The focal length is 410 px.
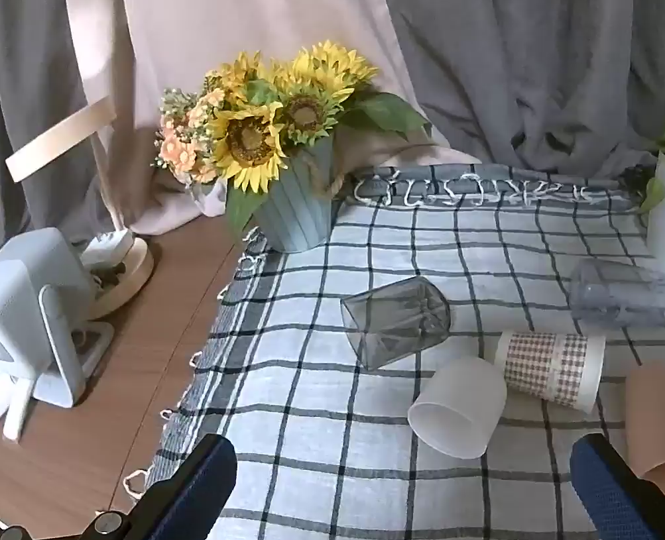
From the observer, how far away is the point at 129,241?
63.4cm

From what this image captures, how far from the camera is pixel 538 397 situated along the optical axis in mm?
322

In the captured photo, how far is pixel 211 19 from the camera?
481mm

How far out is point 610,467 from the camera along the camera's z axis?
0.069m

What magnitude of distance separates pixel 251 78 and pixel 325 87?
8.5 cm

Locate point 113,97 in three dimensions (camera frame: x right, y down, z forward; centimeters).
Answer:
(-39.0, -30.5, 59.0)

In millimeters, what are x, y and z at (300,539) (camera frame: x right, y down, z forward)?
(-33, 206, 266)

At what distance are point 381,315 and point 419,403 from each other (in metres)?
0.103

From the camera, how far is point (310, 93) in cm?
40.3

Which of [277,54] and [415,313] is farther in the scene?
[277,54]

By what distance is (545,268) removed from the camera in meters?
0.458

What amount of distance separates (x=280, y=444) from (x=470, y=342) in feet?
0.691

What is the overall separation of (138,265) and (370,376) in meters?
0.415

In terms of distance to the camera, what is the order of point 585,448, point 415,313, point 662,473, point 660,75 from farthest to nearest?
point 660,75 > point 415,313 > point 662,473 > point 585,448

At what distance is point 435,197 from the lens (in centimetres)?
61.1

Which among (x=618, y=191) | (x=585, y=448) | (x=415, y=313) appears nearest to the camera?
(x=585, y=448)

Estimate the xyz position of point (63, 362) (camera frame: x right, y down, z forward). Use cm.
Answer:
(-32.2, 9.3, 39.6)

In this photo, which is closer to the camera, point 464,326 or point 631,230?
point 464,326

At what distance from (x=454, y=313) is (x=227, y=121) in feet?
1.038

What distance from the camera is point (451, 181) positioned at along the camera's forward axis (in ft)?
1.963

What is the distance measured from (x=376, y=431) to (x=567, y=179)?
0.491 metres

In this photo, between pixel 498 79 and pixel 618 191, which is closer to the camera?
pixel 498 79

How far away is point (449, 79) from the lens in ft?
1.820
